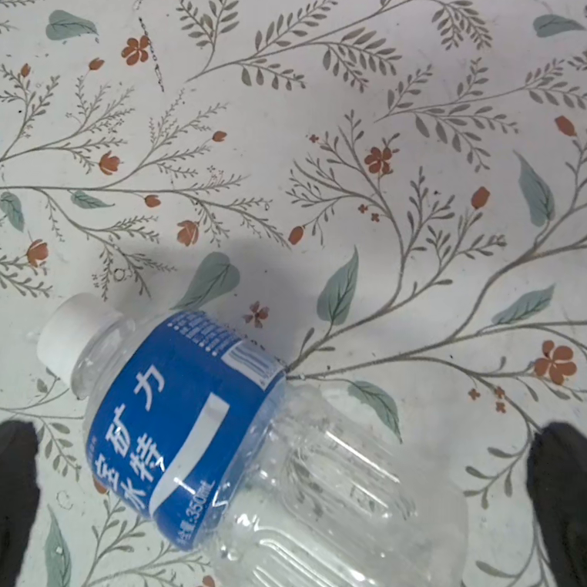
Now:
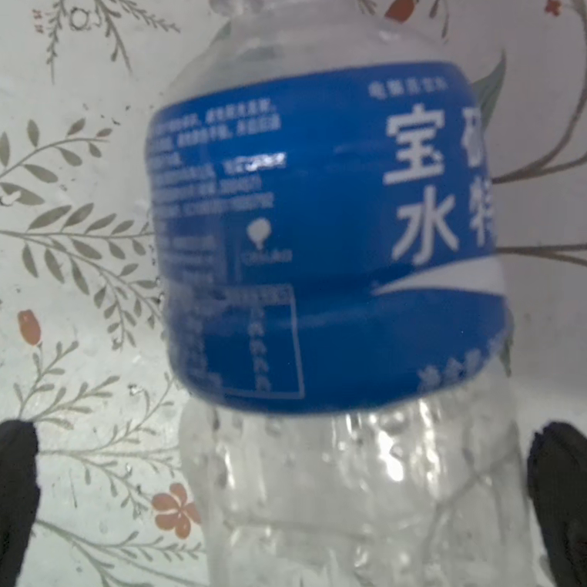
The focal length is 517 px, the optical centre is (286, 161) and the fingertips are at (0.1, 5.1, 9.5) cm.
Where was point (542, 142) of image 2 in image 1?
[387, 292]
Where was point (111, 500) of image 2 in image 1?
out of view
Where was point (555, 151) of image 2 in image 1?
[395, 296]
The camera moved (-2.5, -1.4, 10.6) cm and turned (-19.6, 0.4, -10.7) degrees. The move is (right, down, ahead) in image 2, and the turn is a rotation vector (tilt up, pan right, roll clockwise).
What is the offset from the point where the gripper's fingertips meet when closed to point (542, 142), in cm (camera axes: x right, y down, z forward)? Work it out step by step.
In image 1: (387, 292)
Lens distortion: small
Corrected for the turn = (387, 292) rotated by (19.6, -0.4, 10.7) degrees = (371, 129)
Disparity in x = 371 - 542 = -171 px
Pixels from centre = 371 - 286 = 85 px
Depth = (focal length * move right - pixels from centre * move ahead) / disparity = (517 * (-2.5) - 85 * 10.6) / (-171) = (-1292.5 - 901) / (-171) = -2193.5 / (-171) = 12.8 cm
Right of the camera = (x - centre x) * depth / focal length = (542 - 286) * 12.8 / 517 = 6.3 cm
Down from the camera = (y - centre y) * depth / focal length = (142 - 161) * 12.8 / 517 = -0.5 cm
Offset = (right, down, depth) - fingertips = (6.3, -0.5, 12.8) - (0.1, 5.1, 9.5) = (6.2, -5.6, 3.3) cm
Between the fingers? no
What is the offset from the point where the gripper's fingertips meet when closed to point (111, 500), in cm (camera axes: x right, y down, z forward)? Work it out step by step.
In image 1: out of view, so can't triangulate
Depth by eye ~ 14.6 cm
Right of the camera ~ -5.0 cm
Down from the camera ~ 8.9 cm
Offset = (right, down, depth) - fingertips = (-5.0, 8.9, 14.6) - (0.1, 5.1, 9.5) = (-5.1, 3.8, 5.1) cm
Between the fingers? no
